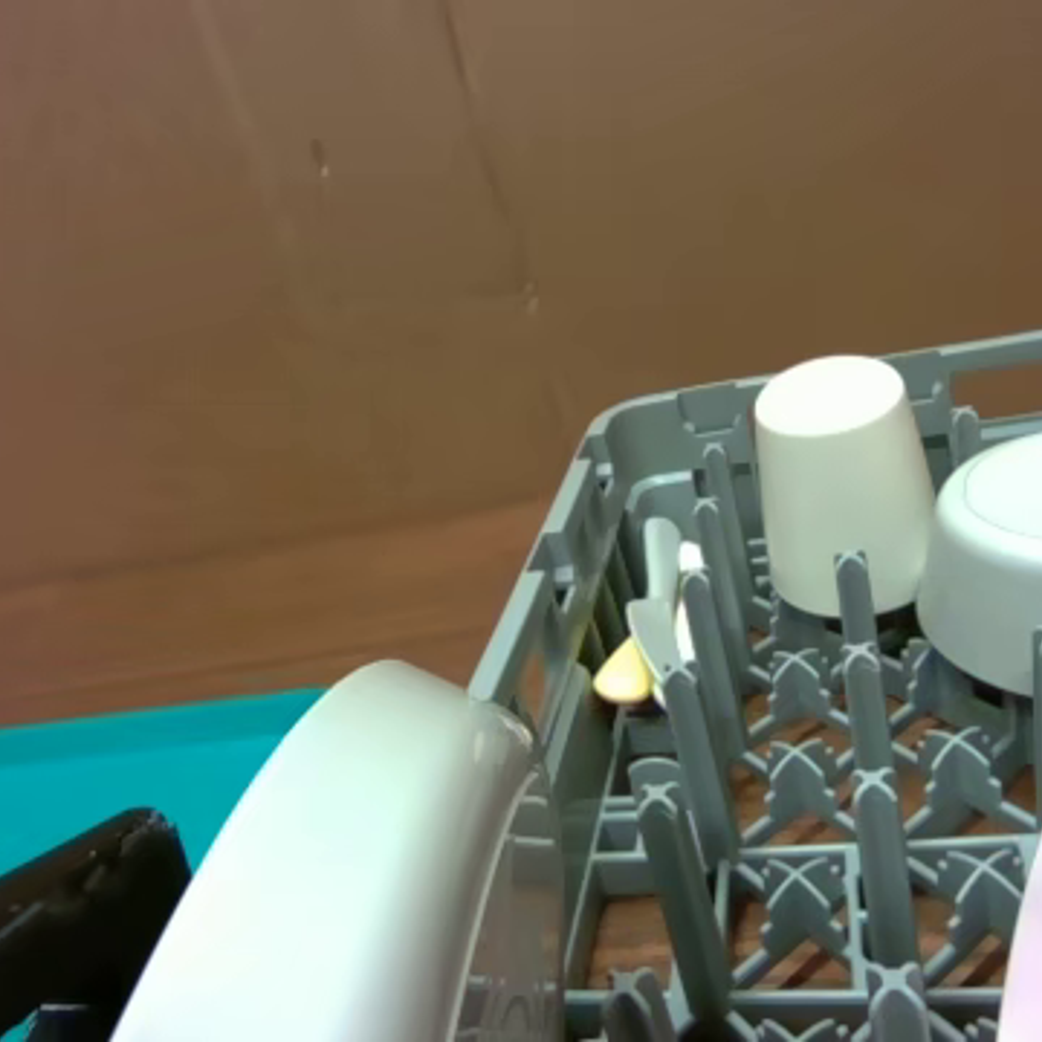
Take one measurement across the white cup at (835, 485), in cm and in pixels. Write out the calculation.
Actual size ≈ 6.2 cm
Opposite edges: (763, 493), (930, 476)
Size in the image = √((930 − 763)² + (493 − 476)²) = 168 px
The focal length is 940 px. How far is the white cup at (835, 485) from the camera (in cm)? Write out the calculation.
Depth = focal length × actual size / size in the image = 940 × 6.2 / 168 = 34.7 cm
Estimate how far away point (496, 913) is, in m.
0.105
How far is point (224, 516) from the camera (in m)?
0.693
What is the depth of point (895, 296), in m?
0.572
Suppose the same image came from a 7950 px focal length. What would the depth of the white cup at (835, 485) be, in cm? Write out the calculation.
Depth = focal length × actual size / size in the image = 7950 × 6.2 / 168 = 293.4 cm
